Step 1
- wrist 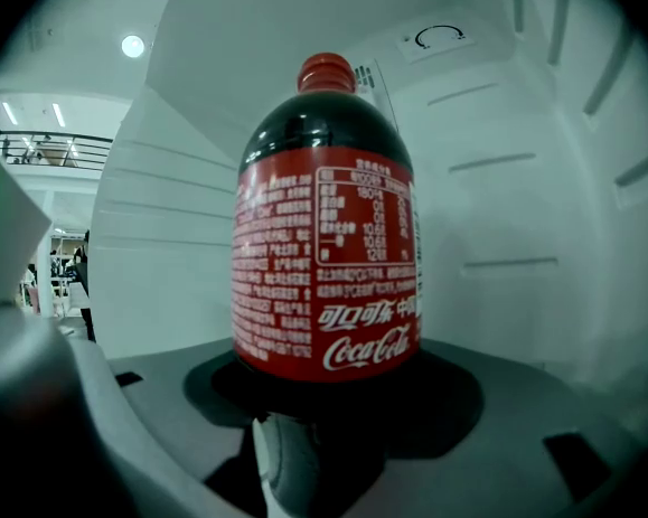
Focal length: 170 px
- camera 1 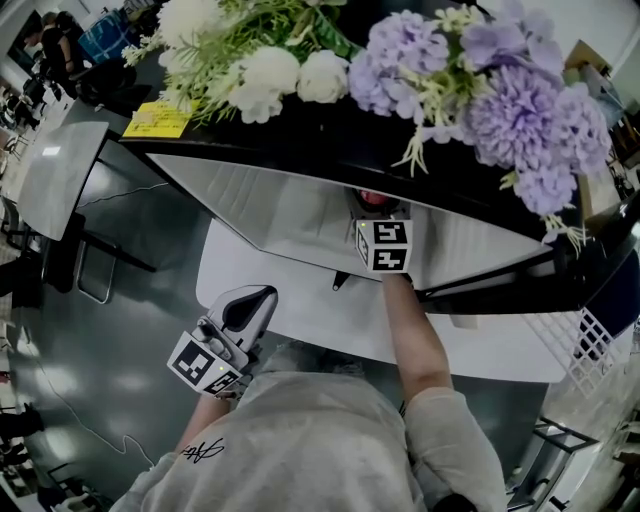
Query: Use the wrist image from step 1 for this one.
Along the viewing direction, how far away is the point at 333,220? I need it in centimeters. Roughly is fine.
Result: roughly 7 cm
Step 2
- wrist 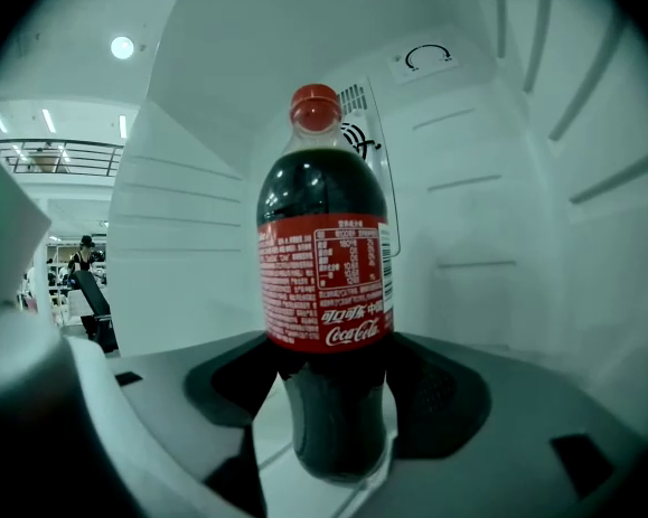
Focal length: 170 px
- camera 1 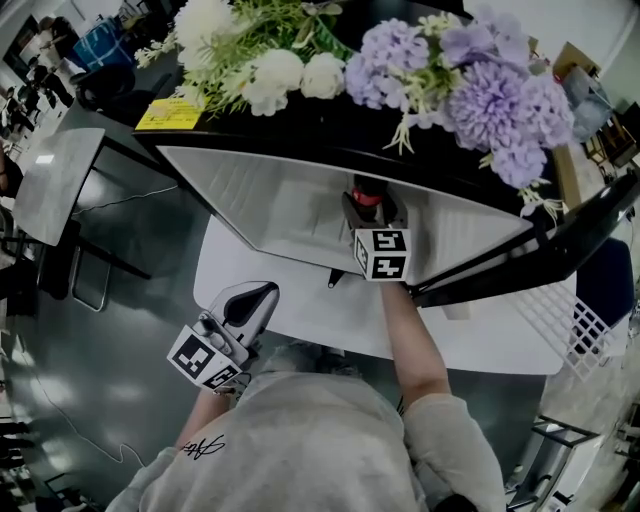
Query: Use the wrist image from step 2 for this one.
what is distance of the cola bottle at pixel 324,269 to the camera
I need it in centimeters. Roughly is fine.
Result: roughly 6 cm
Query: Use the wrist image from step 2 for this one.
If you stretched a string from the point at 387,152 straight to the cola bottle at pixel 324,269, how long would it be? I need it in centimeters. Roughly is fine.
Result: roughly 14 cm
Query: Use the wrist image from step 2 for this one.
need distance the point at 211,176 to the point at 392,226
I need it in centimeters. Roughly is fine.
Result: roughly 27 cm
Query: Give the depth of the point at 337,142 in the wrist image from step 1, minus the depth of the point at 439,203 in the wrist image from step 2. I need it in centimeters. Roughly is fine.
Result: -4 cm
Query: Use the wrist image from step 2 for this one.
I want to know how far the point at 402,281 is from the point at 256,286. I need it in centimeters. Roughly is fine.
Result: roughly 22 cm
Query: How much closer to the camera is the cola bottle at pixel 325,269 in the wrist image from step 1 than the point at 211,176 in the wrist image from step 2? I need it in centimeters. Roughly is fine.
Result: 15 cm
